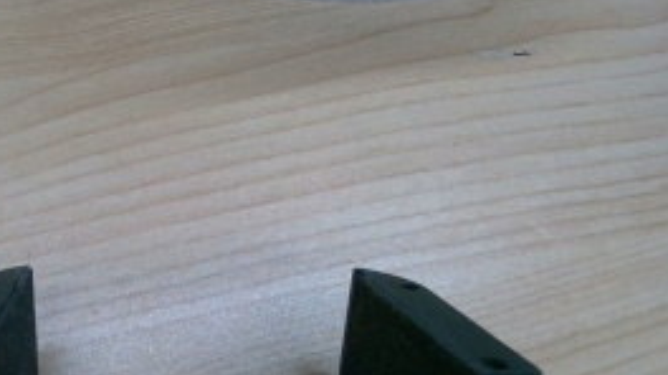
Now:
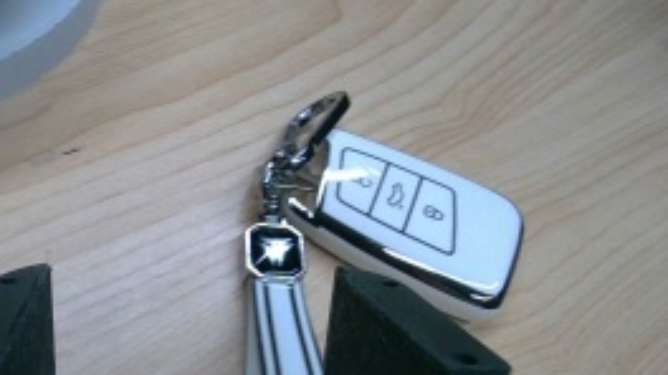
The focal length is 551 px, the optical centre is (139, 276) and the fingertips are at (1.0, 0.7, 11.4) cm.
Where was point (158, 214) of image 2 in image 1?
[632, 132]
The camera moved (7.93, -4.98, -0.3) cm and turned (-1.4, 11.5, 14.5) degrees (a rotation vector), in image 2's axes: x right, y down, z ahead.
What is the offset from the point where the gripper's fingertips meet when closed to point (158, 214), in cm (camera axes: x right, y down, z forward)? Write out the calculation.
Match in image 1: (632, 132)
Lens distortion: small
With the camera's turn undone = (632, 132) rotated by (1.4, -11.5, -14.5) degrees = (421, 46)
Disparity in x = 421 - 158 = 263 px
Pixels from centre = 421 - 139 = 282 px
Depth = (focal length * move right - pixels from centre * move ahead) / disparity = (551 * 7.93 - 282 * (-0.3)) / 263 = (4369.43 - (-84.6)) / 263 = 4454.03 / 263 = 16.9 cm
Right of the camera = (x - centre x) * depth / focal length = (158 - 139) * 16.9 / 551 = 0.6 cm
Down from the camera = (y - centre y) * depth / focal length = (214 - 276) * 16.9 / 551 = -1.9 cm
From the fingertips = (right, down, depth) - fingertips = (0.6, -1.9, 16.9) - (1.0, 0.7, 11.4) = (-0.4, -2.6, 5.5) cm
Is that point where the fingertips would close? no
